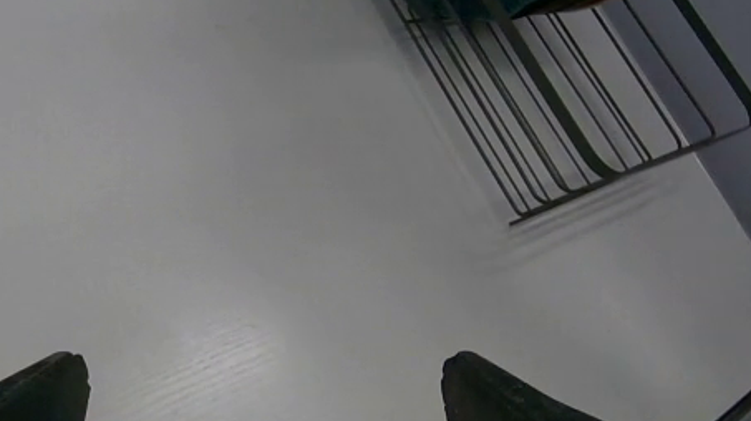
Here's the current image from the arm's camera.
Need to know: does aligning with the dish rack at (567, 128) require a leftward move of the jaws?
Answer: No.
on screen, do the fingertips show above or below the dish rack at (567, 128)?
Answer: Below.
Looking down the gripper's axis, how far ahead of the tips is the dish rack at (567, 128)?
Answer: 0.303 m.
